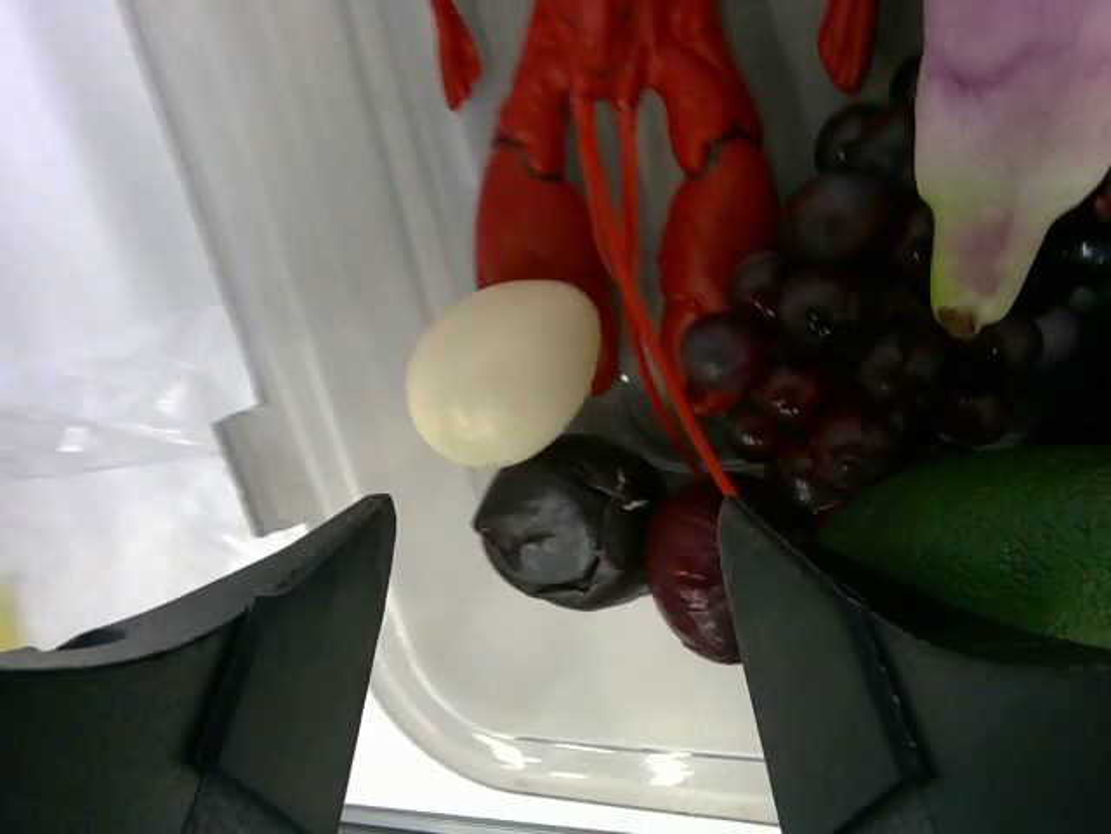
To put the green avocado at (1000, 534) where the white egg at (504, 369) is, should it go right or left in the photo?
left

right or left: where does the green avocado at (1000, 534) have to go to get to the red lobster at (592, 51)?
left

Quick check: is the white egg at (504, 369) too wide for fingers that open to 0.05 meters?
yes

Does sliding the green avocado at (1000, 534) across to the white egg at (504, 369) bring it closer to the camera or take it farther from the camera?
farther

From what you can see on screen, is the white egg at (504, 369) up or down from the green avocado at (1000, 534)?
up

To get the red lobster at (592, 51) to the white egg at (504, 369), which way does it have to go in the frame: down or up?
down

